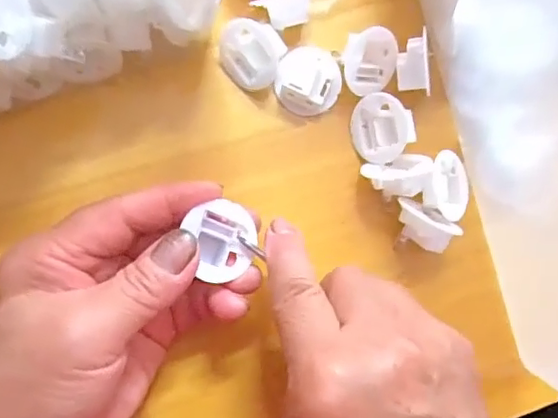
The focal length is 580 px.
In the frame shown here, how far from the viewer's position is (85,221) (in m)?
0.223

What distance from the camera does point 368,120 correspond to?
0.287 m

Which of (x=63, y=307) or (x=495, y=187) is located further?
(x=495, y=187)

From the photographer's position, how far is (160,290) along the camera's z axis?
0.708 ft

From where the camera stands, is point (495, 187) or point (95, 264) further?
point (495, 187)

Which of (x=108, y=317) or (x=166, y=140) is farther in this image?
(x=166, y=140)

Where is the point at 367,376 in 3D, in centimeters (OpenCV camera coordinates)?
(2.9, 5.5, 19.1)

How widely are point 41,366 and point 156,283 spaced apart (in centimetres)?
4.7

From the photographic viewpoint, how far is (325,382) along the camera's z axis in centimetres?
19.0

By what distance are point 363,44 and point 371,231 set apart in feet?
0.299

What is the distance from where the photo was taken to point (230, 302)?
0.777 feet

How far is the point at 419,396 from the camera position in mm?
196

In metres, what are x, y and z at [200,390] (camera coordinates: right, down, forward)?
(-0.036, 0.083, 0.268)

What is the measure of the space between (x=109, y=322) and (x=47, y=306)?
0.071ft

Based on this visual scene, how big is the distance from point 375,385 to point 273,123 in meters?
0.144

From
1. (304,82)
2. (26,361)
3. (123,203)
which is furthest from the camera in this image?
(304,82)

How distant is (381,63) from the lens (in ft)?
0.951

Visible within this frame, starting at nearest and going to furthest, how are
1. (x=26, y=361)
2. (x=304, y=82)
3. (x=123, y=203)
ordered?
(x=26, y=361) → (x=123, y=203) → (x=304, y=82)

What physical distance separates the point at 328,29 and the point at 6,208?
0.586 ft

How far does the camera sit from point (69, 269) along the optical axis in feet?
0.720

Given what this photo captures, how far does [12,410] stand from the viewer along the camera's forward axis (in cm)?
19.9

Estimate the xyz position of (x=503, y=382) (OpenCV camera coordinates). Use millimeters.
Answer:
(110, 85, 286)

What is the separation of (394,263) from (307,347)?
3.97 inches
